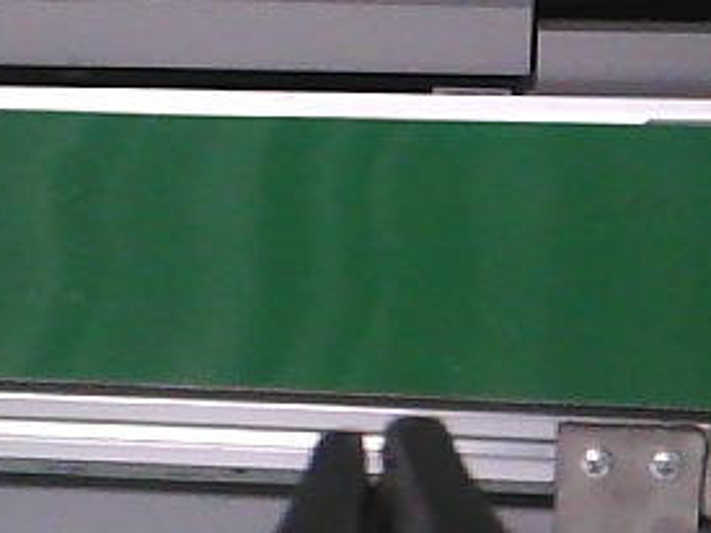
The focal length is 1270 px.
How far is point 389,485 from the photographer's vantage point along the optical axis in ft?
0.33

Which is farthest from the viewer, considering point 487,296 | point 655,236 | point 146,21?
point 146,21

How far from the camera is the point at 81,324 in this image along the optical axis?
32.9cm

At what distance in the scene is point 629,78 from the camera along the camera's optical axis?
606mm

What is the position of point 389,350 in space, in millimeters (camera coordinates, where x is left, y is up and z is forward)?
(-8, -21, 317)

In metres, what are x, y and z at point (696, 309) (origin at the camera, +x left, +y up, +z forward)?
(-0.088, -0.011, 0.328)

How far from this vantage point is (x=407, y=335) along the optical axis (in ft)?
1.06

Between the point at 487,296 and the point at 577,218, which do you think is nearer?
the point at 487,296

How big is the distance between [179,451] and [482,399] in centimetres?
7.4

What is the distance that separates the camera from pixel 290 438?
30.7 cm

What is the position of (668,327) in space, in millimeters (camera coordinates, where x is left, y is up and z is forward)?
(-79, -15, 322)

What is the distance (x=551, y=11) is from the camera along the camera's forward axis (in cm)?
59.6

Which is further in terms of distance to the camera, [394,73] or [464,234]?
[394,73]

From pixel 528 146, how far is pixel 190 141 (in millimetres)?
110

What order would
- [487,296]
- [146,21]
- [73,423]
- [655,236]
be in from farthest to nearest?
[146,21] > [655,236] > [487,296] > [73,423]

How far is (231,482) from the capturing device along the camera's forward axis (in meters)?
0.35

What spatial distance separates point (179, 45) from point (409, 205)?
27.5 centimetres

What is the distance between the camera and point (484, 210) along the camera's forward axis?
37.3 cm

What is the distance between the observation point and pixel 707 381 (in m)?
0.30

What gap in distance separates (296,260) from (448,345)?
0.06 m

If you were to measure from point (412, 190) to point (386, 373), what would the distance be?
91 millimetres

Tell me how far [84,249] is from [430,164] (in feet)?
0.36
